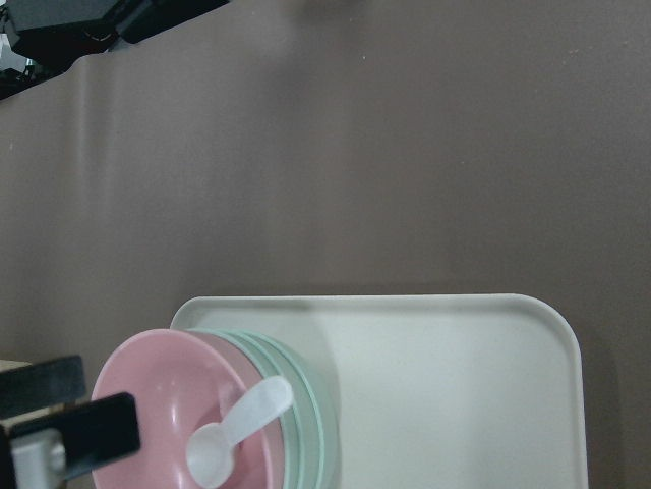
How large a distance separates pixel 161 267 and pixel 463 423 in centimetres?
29.2

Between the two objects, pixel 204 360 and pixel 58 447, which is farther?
pixel 204 360

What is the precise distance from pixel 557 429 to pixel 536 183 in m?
0.142

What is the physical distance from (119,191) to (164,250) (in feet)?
0.322

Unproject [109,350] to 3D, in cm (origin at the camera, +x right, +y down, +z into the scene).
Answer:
(-20.8, 10.3, 44.9)

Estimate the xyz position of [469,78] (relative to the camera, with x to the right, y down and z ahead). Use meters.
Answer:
(0.097, -0.111, 0.320)

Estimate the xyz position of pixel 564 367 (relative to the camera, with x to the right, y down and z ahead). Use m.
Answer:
(0.132, 0.069, 0.261)

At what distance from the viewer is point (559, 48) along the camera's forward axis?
29.4 centimetres

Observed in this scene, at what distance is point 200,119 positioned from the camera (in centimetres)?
44.1

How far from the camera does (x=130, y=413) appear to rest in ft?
0.668

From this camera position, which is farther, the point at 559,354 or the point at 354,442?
the point at 354,442

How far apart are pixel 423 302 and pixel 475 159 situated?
0.099m

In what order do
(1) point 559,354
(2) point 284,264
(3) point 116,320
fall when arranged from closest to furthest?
(1) point 559,354
(2) point 284,264
(3) point 116,320

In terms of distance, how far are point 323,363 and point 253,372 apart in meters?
0.096

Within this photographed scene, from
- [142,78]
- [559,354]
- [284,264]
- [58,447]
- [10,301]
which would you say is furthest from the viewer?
[10,301]

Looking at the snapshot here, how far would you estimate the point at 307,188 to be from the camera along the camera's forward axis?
0.369 m

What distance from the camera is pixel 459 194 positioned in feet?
1.016

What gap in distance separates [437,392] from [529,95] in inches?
7.72

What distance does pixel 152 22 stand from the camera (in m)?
0.508

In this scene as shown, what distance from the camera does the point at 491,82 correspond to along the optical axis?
311 millimetres

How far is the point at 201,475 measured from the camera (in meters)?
0.276

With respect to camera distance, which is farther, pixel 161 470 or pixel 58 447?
pixel 161 470

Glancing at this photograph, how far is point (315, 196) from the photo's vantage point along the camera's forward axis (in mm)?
364
